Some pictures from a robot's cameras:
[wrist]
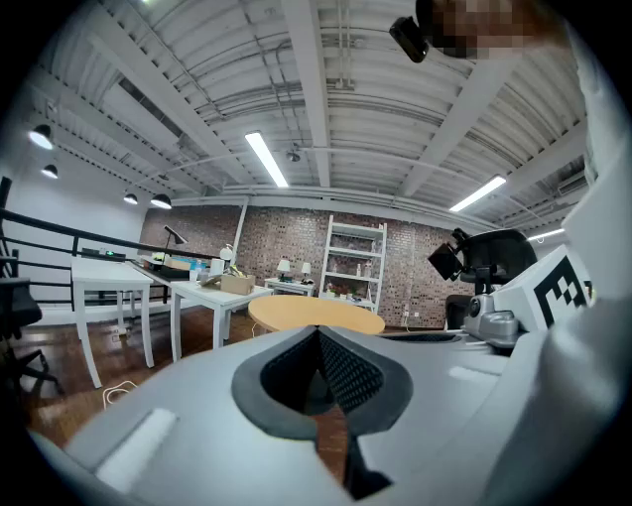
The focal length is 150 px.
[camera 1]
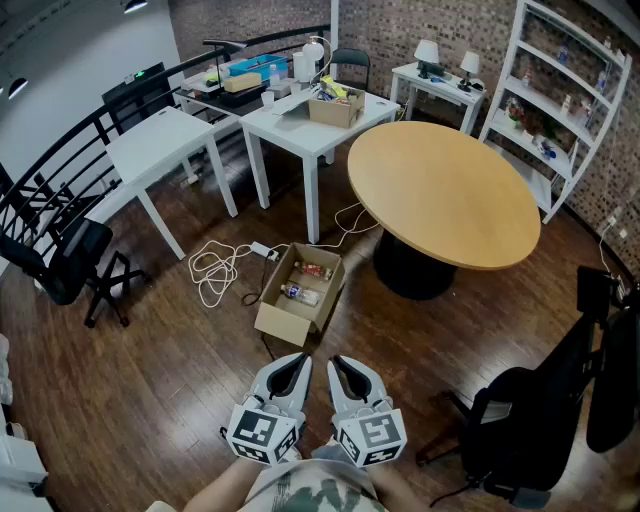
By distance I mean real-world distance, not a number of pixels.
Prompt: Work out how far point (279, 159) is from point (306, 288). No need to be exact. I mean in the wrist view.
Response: Approx. 233 cm

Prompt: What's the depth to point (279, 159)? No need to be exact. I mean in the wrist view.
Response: Approx. 242 cm

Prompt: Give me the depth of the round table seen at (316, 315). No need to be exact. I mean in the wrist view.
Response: Approx. 98 cm

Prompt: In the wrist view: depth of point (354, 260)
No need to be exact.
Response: Approx. 291 cm

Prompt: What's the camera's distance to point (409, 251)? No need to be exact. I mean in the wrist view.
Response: Approx. 277 cm

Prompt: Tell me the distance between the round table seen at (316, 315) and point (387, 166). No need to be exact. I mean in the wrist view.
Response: Approx. 256 cm

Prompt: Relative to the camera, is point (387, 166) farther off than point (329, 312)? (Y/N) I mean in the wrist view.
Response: Y

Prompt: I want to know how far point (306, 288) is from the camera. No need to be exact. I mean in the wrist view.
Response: Approx. 225 cm

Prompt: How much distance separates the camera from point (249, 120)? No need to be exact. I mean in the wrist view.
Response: Approx. 156 cm

